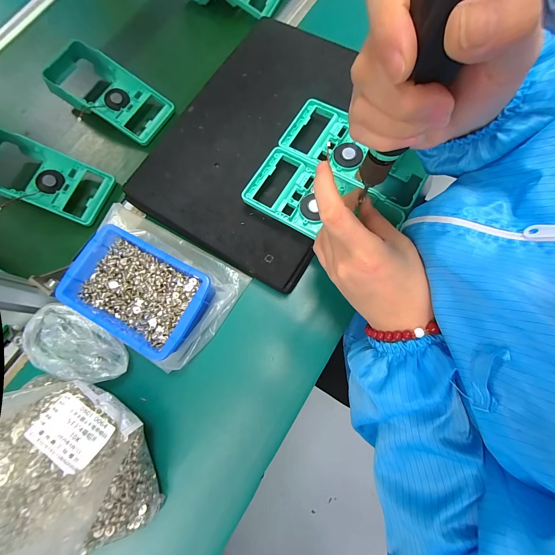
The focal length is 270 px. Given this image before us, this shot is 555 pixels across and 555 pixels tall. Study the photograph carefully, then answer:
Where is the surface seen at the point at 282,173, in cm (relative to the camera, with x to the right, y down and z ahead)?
(0.6, -12.7, 32.9)

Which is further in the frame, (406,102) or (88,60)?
(88,60)

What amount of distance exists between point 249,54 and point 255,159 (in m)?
0.17

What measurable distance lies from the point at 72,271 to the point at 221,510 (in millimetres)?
299

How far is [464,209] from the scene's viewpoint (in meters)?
0.22

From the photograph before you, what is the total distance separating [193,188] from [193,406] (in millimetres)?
266

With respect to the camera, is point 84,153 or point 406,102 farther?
point 84,153

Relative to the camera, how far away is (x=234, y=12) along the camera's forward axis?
45.0 cm

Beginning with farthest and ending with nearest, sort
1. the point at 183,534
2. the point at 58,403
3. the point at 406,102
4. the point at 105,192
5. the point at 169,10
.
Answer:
the point at 169,10 → the point at 105,192 → the point at 183,534 → the point at 58,403 → the point at 406,102

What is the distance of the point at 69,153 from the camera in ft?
1.36

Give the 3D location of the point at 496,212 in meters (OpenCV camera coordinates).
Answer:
(0.174, -0.052, 0.214)

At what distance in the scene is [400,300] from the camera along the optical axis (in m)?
0.21

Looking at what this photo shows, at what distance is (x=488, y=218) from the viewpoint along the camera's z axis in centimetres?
21.3

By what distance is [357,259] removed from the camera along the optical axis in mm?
199

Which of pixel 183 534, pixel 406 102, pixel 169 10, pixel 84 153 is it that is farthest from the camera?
pixel 169 10

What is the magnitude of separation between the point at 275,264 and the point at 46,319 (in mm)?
259

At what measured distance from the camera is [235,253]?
0.31 metres

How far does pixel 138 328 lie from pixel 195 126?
269 mm

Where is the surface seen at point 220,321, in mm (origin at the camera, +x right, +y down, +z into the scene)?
(-67, 52, 319)

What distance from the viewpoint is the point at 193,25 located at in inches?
18.78

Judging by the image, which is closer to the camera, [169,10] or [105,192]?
[105,192]

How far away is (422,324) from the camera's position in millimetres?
220

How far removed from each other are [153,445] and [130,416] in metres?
0.05
